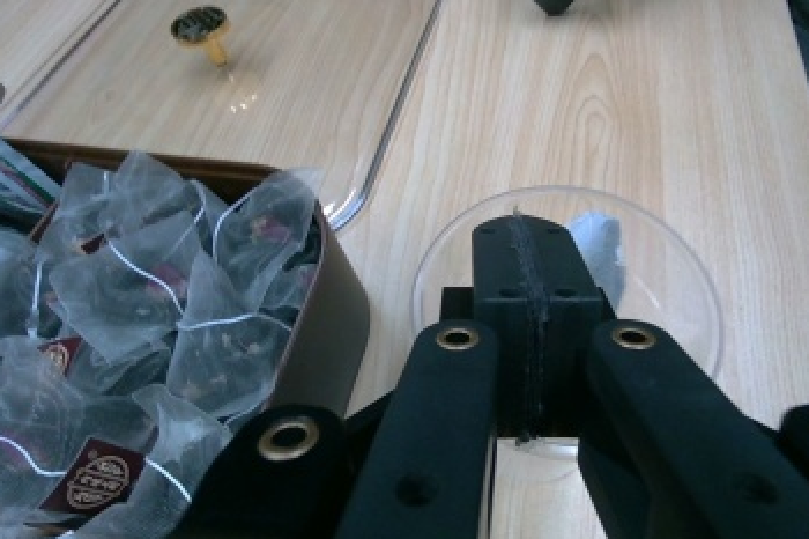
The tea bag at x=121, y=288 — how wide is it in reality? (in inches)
Around 1.7 inches
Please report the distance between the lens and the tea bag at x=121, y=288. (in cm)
Around 16.1 centimeters
